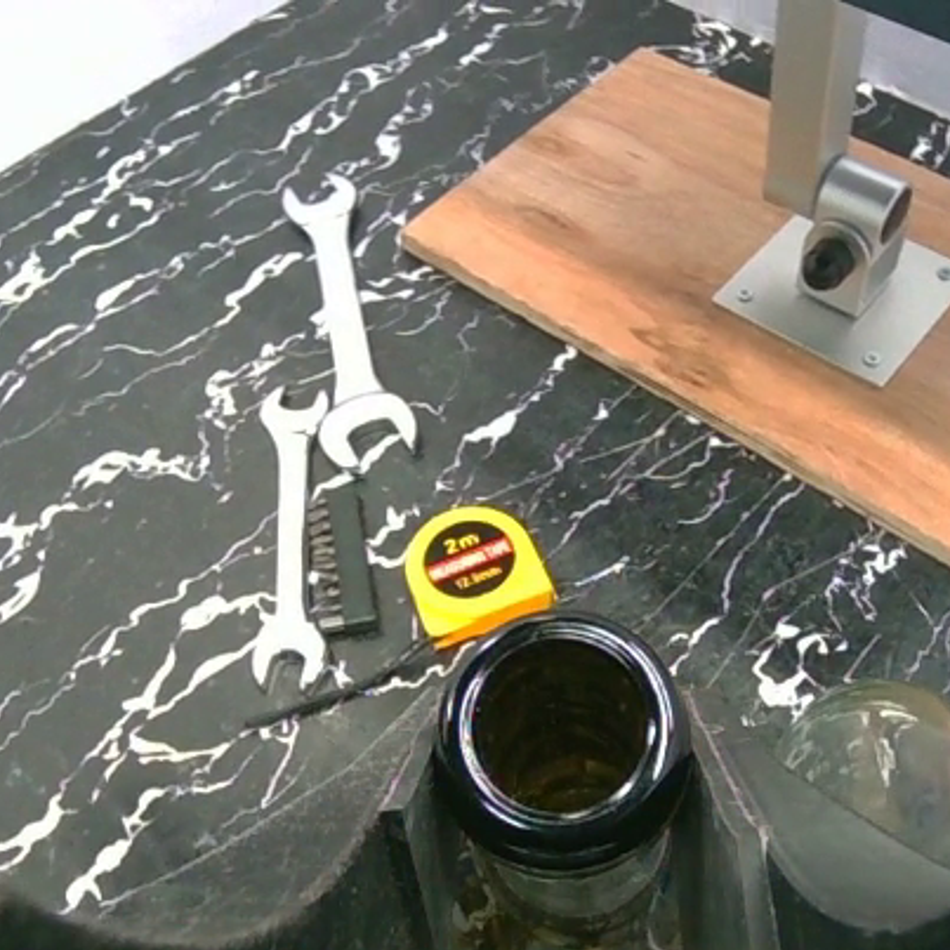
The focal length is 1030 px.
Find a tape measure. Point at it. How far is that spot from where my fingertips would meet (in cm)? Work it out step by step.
Where the fingertips would meet: pixel (527, 697), depth ≈ 14.9 cm
Tape measure: pixel (479, 583), depth ≈ 43.6 cm
Ahead = object depth − fingertip depth = 43.6 − 14.9 = 28.7 cm
Right of the fingertips ≈ -3.6 cm
Down from the fingertips ≈ -1.5 cm
Distance = √(ahead² + right² + down²) = √(28.7² + (-3.6)² + (-1.5)²) = 29.0 cm
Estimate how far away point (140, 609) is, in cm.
45.9
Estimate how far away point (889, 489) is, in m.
0.466
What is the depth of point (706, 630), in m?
0.444
